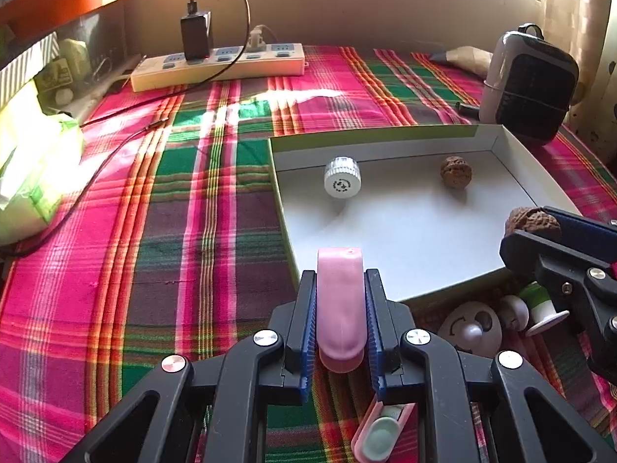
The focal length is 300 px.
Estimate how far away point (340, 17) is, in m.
0.511
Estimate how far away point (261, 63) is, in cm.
36.5
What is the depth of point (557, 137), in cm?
37.4
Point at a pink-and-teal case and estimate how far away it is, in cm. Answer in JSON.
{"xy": [381, 433], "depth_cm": 10.7}
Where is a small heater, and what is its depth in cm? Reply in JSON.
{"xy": [531, 88], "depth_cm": 27.8}
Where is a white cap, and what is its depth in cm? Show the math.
Location: (342, 177)
Endpoints: (342, 156), (342, 199)
Span in pixels = 199 - 156 = 43 px
Physical span ≈ 3.2 cm
Depth = focal length · physical span / span in pixels = 300 · 3.2 / 43 = 22.3 cm
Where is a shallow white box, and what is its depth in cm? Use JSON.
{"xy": [437, 231], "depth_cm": 21.8}
